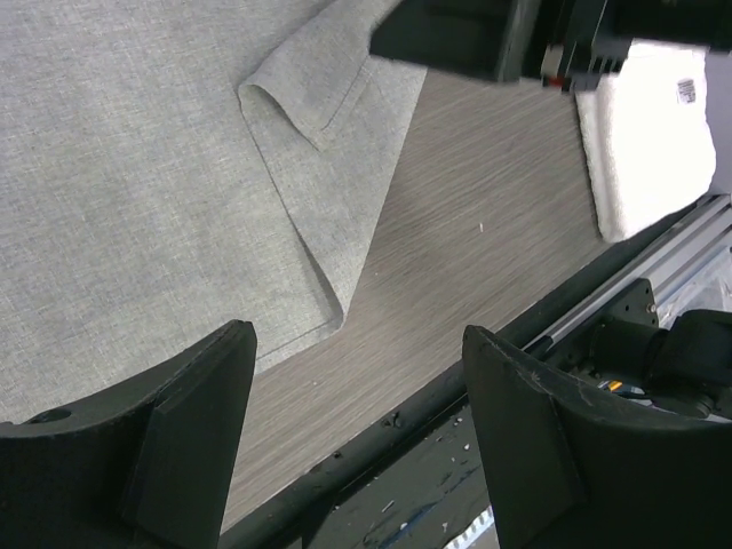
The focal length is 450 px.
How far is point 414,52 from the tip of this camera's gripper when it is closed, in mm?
135

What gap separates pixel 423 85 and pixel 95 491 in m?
0.350

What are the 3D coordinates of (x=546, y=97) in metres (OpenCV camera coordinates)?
(0.167, -0.167, 0.416)

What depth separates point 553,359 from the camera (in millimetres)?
440

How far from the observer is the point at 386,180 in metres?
0.342

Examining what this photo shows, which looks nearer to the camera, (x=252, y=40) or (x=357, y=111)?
(x=252, y=40)

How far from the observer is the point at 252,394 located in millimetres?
308

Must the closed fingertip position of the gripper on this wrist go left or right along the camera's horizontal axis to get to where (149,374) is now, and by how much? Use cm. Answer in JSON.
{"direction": "left", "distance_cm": 4.4}

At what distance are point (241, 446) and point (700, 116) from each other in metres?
0.563

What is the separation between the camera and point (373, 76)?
1.075 feet

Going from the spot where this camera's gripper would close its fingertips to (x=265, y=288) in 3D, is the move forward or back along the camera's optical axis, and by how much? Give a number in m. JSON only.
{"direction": "forward", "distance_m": 0.156}

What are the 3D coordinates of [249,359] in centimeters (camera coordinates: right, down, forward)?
(-3.8, 2.7, 14.5)

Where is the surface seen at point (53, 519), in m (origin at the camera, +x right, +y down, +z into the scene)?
(-0.041, 0.031, 0.057)

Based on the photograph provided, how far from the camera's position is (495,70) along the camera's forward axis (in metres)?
0.175

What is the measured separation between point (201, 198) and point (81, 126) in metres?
0.073

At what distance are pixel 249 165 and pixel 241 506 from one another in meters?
0.234

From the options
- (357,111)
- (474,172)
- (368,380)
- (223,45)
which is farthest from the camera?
(474,172)

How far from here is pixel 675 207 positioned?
486 millimetres

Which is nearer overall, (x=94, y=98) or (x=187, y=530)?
(x=187, y=530)

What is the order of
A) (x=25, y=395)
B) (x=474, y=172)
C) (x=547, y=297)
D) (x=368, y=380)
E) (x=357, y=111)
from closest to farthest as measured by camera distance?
(x=25, y=395) → (x=357, y=111) → (x=368, y=380) → (x=474, y=172) → (x=547, y=297)

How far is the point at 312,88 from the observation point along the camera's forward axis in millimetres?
307

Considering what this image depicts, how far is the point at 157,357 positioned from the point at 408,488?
234 mm

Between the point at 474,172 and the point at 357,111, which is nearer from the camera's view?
the point at 357,111

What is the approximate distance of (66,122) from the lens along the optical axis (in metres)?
0.242

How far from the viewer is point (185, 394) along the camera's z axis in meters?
0.092

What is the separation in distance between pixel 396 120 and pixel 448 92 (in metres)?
0.058

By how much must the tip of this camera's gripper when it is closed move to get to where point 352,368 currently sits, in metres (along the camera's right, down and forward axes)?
(-0.008, 0.052, 0.194)
